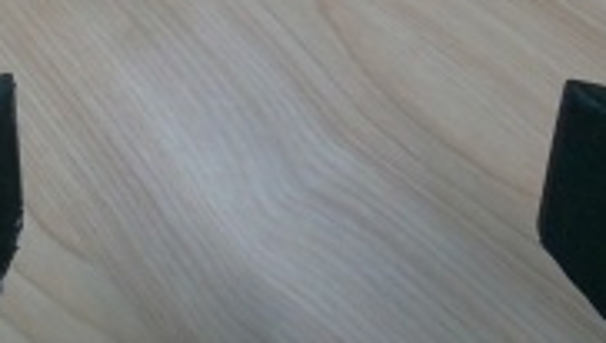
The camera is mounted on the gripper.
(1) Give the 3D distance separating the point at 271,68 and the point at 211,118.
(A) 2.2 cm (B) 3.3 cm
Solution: A
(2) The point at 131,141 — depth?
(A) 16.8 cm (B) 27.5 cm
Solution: A
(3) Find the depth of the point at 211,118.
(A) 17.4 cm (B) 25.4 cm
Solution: A
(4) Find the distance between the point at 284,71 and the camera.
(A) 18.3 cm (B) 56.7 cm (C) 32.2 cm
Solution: A
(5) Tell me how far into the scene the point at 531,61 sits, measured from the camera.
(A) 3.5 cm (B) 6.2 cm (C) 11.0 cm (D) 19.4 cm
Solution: D
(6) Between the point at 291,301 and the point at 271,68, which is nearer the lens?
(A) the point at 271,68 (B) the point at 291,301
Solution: B
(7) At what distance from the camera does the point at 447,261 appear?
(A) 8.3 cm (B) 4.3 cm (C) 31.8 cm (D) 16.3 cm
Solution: D
